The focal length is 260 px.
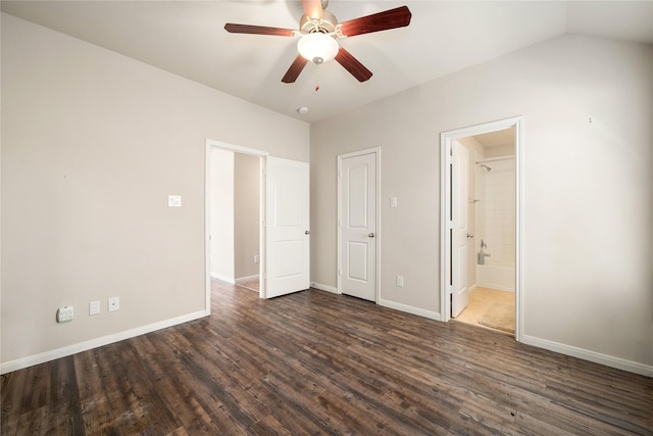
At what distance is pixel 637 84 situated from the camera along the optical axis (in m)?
2.03

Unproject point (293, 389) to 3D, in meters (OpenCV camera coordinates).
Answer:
(-0.23, 1.19, 1.83)

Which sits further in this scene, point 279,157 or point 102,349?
point 279,157

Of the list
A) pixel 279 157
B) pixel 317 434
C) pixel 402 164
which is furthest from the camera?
pixel 279 157

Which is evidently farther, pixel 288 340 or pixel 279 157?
pixel 279 157

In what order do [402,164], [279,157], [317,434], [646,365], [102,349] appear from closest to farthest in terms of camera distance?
[317,434]
[646,365]
[102,349]
[402,164]
[279,157]

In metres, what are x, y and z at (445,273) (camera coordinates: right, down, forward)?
(1.34, 0.62, 2.99)

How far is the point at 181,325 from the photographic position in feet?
9.65

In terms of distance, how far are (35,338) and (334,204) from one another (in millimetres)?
3433

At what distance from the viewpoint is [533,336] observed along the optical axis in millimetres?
2459

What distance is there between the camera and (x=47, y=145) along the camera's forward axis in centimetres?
223

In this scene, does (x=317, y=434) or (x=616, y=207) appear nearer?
(x=317, y=434)

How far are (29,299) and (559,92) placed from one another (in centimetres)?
479

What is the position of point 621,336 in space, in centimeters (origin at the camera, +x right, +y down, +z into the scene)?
(233, 93, 209)

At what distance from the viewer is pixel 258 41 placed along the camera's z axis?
2383mm

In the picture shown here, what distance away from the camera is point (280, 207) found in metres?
3.96

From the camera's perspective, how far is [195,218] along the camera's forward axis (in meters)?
3.12

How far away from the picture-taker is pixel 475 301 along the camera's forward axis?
3.72 metres

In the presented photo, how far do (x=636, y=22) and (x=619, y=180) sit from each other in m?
1.11

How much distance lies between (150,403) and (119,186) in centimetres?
196

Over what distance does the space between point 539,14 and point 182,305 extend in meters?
4.30

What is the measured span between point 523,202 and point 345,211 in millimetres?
2202

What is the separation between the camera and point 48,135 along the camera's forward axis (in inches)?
88.1
